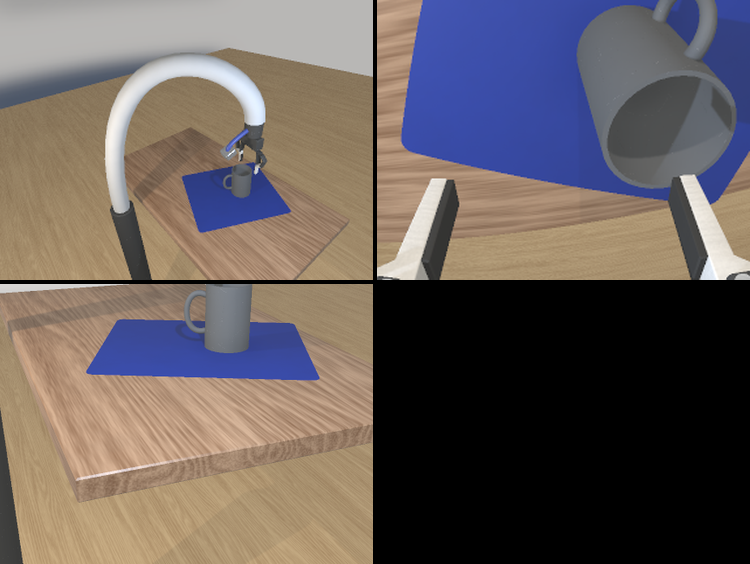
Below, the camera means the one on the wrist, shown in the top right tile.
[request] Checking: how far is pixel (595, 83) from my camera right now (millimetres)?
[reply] 231 millimetres.
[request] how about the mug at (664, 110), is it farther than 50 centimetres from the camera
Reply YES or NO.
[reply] NO.
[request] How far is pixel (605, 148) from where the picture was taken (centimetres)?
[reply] 21.1 centimetres.
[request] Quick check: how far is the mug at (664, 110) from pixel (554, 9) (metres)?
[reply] 0.106 metres.
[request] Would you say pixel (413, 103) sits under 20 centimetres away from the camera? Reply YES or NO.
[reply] NO.
